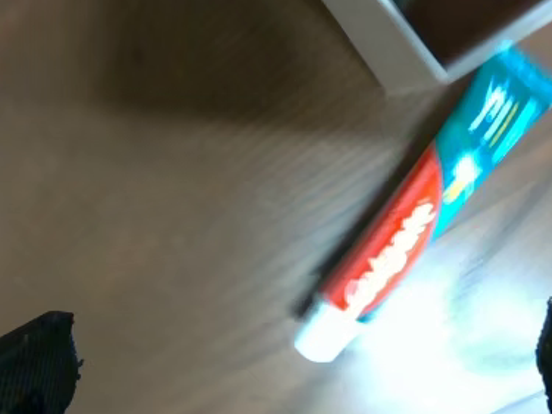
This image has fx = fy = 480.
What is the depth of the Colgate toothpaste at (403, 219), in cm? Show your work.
Physical size ≈ 14.6 cm
Edges: (296, 345), (535, 65)
Apparent size = √((535 - 296)² + (345 - 65)²) = 368 px
Depth = focal length · physical size / apparent size = 480 · 14.6 / 368 = 19.0 cm
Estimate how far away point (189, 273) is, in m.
0.209
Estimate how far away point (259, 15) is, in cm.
19.5
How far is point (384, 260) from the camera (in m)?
0.183
